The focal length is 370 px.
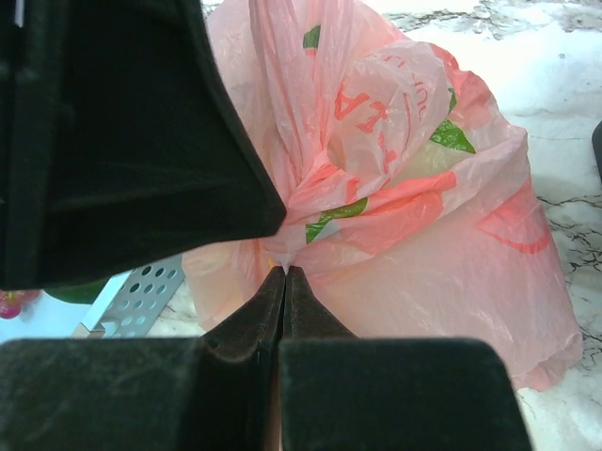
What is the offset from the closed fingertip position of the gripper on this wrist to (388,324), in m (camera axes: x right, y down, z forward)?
(0.042, 0.021, 0.006)

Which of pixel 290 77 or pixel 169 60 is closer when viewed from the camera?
pixel 169 60

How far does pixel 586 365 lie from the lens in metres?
0.22

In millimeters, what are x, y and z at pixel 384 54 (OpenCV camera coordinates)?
(36, -77, 163)

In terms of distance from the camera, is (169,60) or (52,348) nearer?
(52,348)

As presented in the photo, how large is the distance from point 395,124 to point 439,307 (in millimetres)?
81

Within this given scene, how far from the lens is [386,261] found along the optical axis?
6.43 inches

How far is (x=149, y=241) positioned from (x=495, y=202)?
6.50 inches

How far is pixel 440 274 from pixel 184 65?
13.5cm

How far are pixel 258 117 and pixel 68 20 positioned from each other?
0.10 metres

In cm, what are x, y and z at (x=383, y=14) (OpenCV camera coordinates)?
(6.8, -18.1, 31.1)

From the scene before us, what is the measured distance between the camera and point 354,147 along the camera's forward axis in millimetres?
149

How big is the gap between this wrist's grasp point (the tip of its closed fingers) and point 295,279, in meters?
0.02

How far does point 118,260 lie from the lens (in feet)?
0.28

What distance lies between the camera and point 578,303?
228mm

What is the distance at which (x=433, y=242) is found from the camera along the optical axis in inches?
6.70

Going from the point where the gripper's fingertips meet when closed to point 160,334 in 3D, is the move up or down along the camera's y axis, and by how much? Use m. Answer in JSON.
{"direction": "down", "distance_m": 0.069}

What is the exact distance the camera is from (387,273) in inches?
6.36

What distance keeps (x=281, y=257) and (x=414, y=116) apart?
83mm

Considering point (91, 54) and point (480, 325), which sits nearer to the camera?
point (91, 54)

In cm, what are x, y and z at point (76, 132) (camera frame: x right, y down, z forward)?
(-4.3, -1.8, 6.9)

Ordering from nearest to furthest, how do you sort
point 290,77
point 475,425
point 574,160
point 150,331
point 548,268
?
point 475,425, point 290,77, point 548,268, point 574,160, point 150,331

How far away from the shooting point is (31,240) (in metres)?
0.07

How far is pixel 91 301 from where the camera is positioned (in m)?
0.29

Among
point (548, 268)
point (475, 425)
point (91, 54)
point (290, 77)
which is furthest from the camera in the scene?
point (548, 268)

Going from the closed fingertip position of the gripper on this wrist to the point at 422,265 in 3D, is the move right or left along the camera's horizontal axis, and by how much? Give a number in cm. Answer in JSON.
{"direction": "right", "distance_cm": 6.0}

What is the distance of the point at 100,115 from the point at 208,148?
0.088 ft
